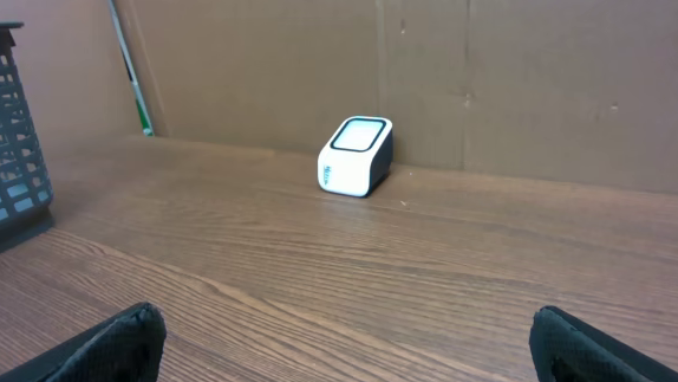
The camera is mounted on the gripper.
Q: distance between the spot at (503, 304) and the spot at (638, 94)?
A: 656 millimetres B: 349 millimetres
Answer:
B
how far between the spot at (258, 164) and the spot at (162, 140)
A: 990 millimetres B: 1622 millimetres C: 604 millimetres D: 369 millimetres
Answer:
D
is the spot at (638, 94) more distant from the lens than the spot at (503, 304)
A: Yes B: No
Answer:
A
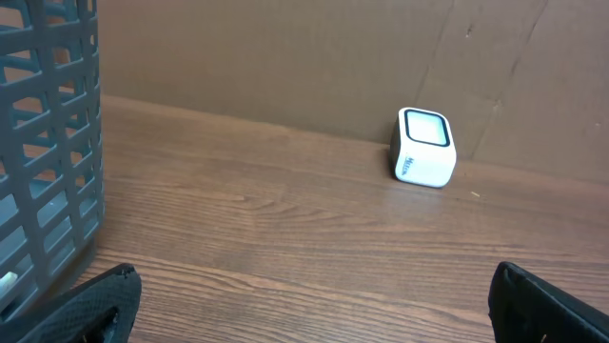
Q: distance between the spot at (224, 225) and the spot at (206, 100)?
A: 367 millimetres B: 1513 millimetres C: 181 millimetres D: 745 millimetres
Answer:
A
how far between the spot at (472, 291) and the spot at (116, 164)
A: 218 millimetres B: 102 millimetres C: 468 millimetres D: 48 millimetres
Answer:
C
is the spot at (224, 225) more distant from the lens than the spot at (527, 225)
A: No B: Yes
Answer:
A
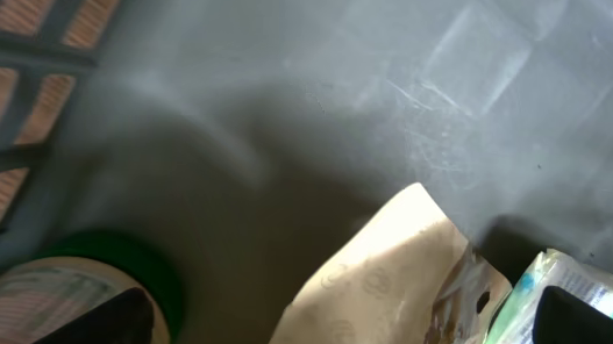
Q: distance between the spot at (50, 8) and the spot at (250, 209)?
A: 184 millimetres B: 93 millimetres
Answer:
B
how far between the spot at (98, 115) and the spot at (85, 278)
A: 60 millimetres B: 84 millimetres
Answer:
A
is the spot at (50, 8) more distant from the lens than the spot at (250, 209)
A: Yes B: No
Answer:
B
